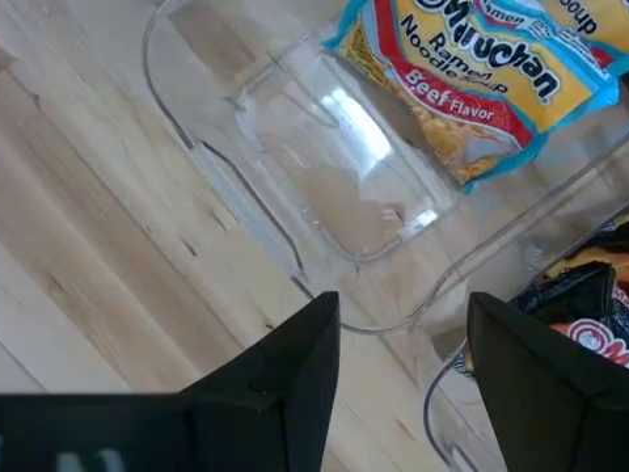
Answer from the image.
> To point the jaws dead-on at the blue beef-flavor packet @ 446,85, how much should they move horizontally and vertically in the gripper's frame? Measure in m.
0.032 metres to the right / 0.053 metres up
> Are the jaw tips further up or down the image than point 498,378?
up
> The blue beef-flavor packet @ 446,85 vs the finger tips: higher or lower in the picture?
higher
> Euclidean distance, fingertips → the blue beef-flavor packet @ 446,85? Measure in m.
0.154 metres
